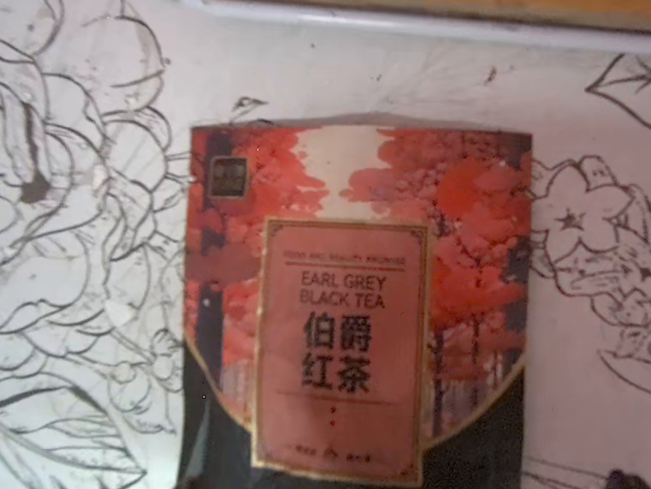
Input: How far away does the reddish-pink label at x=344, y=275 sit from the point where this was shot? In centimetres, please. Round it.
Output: The reddish-pink label at x=344, y=275 sits about 12 centimetres away.
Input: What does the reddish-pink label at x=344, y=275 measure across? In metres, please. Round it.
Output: Something like 0.04 metres.
